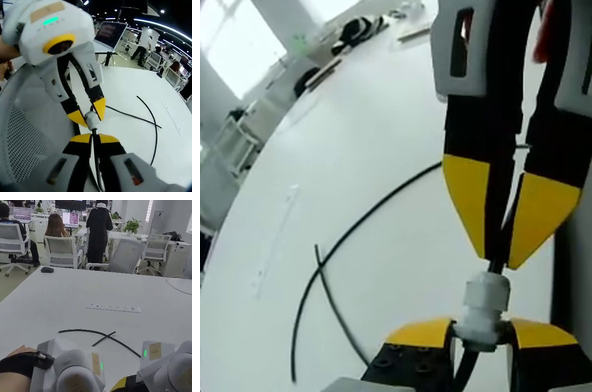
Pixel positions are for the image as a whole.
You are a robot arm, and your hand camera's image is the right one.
Depth estimate for the spot at pixel 554,284, please. Measure in metres. Number only.
Answer:
0.224
Which is more close to camera, the spot at pixel 467,198 or the spot at pixel 412,54?
Answer:
spot at pixel 467,198
dist the spot at pixel 412,54 to the spot at pixel 470,28, in metres? Number only.
Answer:
0.782
Find out if the spot at pixel 571,60 is farther than 0.09 meters from the camera
Write 1 for yes and 0 for no.
Answer:
0
